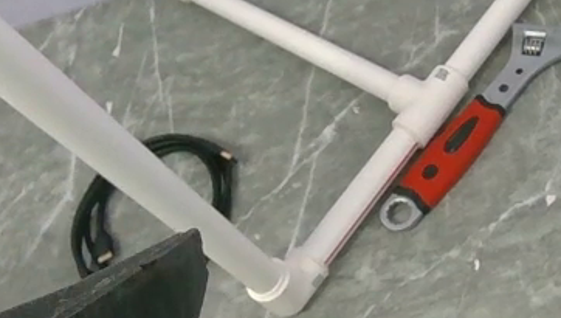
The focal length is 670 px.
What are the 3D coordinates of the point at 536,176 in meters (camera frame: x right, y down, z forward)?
(0.198, 0.013, 0.495)

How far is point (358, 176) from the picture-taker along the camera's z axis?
534 millimetres

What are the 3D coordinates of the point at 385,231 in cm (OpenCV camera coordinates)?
(8.3, 5.8, 52.8)

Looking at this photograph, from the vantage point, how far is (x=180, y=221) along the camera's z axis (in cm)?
40.5

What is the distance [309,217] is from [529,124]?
7.73 inches

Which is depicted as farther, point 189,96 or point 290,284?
point 189,96

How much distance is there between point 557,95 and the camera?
52.1 centimetres

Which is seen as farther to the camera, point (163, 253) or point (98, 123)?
point (98, 123)

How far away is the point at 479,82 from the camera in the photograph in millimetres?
557

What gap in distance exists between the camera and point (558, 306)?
0.439 metres

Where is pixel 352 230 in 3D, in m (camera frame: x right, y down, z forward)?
(0.057, 0.055, 0.523)

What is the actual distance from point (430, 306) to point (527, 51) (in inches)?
9.03

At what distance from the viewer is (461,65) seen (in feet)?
1.781

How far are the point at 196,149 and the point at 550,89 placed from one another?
1.050ft

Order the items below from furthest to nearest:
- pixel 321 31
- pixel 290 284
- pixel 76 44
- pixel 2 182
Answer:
pixel 76 44
pixel 2 182
pixel 321 31
pixel 290 284

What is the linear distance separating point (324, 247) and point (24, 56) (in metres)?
0.268

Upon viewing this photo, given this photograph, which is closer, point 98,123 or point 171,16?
point 98,123

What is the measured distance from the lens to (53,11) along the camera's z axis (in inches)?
33.96

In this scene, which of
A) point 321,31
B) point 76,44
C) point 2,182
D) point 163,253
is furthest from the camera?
point 76,44

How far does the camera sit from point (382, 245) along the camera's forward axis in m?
0.522

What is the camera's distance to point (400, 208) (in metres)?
0.529

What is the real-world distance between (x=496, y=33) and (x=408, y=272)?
21.9cm

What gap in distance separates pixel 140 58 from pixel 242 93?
0.484 feet
